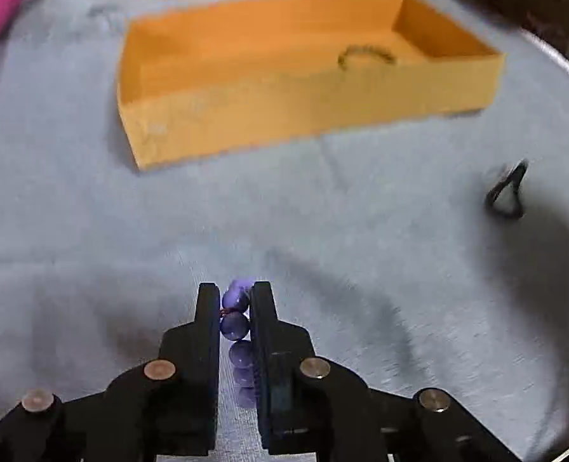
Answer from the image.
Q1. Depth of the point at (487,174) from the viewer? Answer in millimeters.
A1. The depth is 305 mm.

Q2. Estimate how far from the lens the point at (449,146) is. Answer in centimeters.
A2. Roughly 32.4 cm from the viewpoint.

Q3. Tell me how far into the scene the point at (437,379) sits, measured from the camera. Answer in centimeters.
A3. 20.5 cm.

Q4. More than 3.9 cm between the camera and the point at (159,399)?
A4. yes

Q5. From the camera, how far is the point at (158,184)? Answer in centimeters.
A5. Depth: 29.9 cm.

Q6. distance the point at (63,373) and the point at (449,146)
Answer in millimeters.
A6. Best guess: 349 mm.

